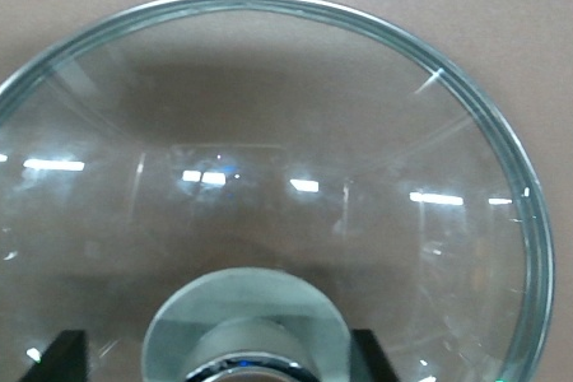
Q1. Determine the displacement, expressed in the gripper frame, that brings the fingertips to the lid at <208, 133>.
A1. left 0.2 inches / up 2.7 inches / forward 0.8 inches

